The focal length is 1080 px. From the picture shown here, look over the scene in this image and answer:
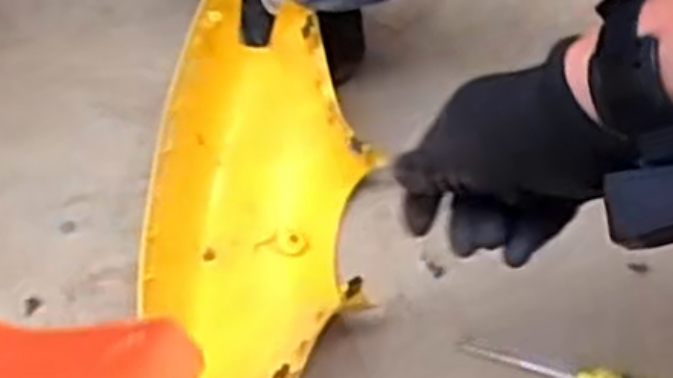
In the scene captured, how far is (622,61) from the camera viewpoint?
1.422 feet

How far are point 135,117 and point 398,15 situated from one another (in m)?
0.233

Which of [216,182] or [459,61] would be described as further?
[459,61]

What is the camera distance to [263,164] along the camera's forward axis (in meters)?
0.805

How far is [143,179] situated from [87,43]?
0.458 ft

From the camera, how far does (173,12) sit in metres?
0.889

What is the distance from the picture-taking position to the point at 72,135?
0.864 metres

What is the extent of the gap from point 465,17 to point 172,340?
23.70 inches

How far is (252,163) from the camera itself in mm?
805

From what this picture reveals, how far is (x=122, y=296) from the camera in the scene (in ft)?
2.632

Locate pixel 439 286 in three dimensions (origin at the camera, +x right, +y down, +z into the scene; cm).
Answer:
(7.5, 7.1, 78.3)

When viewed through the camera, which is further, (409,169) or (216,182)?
(216,182)

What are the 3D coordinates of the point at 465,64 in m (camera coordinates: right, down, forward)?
(0.108, -0.105, 0.897)

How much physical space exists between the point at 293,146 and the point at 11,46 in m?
0.266

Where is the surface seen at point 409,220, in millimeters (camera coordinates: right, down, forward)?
(40, 18, 593)

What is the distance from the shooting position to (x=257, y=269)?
2.610 feet

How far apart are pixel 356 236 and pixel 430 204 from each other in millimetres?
227

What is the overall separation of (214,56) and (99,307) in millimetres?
199

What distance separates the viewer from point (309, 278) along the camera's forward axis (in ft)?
2.581

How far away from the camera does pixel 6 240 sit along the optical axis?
32.72 inches

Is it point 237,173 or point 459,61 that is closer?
point 237,173

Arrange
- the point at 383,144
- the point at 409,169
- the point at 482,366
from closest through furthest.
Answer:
the point at 409,169, the point at 482,366, the point at 383,144

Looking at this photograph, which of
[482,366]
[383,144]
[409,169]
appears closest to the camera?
[409,169]
